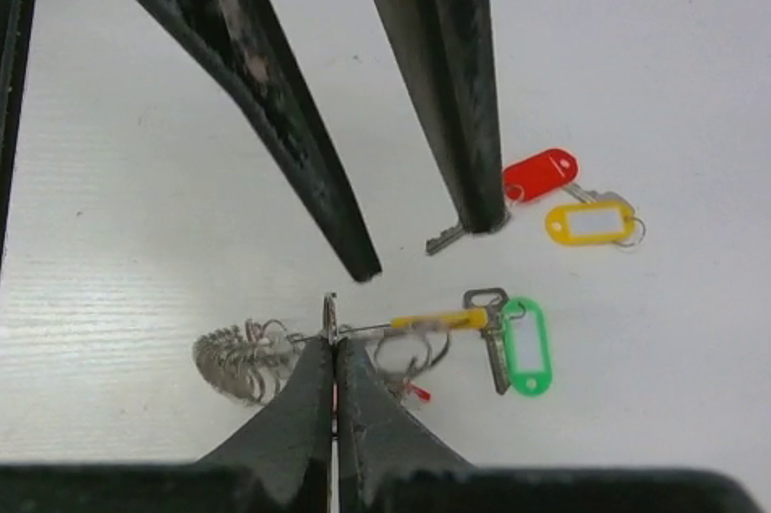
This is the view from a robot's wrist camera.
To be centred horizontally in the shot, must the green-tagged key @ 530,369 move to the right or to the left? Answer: left
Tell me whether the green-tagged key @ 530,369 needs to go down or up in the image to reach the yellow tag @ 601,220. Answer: up
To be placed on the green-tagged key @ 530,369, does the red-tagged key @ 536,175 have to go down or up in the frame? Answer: down
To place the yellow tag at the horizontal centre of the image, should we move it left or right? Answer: left
